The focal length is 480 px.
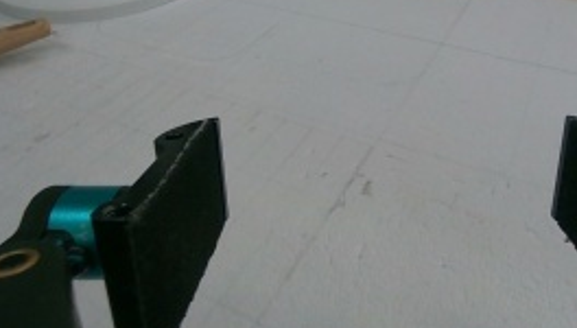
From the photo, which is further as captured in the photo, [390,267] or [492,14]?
[492,14]

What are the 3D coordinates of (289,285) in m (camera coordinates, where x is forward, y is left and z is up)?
(0.213, -0.001, -0.053)

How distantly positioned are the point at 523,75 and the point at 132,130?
10.33 inches

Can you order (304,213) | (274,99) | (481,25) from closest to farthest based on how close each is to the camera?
(304,213) → (274,99) → (481,25)

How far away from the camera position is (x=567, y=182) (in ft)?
0.339

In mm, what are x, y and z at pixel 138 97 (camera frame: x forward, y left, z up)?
(328, 99, 45)

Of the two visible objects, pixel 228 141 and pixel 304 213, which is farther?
pixel 228 141

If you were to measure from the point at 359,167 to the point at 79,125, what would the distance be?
17.7 cm

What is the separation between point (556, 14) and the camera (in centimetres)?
37.4

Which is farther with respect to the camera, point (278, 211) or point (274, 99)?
point (274, 99)

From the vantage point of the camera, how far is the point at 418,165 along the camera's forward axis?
0.849ft

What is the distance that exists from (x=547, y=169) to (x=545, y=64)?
0.113 m

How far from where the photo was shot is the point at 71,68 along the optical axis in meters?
0.361

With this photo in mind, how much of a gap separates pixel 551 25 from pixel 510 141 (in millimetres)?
163

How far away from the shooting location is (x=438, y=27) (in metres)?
0.371

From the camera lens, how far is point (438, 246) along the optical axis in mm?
220

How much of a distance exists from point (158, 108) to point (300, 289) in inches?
6.51

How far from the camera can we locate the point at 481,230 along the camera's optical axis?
0.734 ft

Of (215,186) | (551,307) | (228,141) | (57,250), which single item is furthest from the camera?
(228,141)

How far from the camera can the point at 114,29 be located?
0.405 m

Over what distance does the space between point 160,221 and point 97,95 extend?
0.284 metres

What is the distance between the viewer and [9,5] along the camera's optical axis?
429mm

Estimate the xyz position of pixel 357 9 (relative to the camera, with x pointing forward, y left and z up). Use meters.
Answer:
(0.404, -0.061, 0.135)
